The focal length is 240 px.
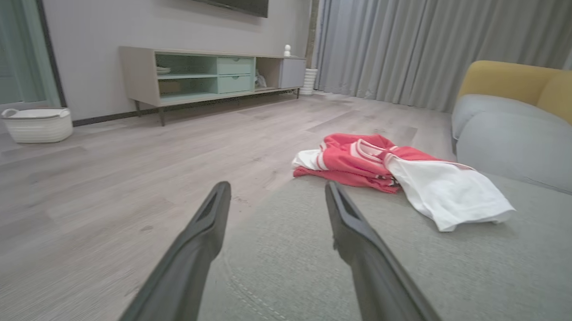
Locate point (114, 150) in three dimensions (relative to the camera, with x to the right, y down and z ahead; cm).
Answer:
(-96.1, -6.0, 127.6)

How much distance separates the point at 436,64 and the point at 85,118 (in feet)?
12.93

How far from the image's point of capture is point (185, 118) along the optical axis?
1.94 m

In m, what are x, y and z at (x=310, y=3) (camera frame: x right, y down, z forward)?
(0.337, -2.178, 3.338)

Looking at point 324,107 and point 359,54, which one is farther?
point 359,54

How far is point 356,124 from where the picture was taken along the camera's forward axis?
2251mm

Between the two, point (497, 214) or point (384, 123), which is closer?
point (497, 214)

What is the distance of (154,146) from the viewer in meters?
1.36

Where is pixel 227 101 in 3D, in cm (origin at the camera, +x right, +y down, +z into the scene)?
(-66.6, -67.1, 267.3)

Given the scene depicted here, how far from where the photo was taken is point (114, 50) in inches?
62.96

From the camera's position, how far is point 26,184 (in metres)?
0.89

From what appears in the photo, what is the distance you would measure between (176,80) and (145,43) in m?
0.33

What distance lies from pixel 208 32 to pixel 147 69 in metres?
0.88

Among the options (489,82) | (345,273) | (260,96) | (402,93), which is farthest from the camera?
(402,93)

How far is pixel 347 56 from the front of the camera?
383.0 cm

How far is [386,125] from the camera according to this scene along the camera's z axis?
231.4 centimetres

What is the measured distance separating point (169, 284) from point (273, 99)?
10.222ft

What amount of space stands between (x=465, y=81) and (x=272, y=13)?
88.12 inches

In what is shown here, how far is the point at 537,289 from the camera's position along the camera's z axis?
20.2 cm

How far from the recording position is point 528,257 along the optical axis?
23.5cm

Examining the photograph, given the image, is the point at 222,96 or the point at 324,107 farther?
the point at 324,107

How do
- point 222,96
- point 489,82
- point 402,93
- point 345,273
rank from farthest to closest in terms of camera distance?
point 402,93, point 489,82, point 222,96, point 345,273

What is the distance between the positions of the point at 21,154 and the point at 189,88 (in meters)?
1.24
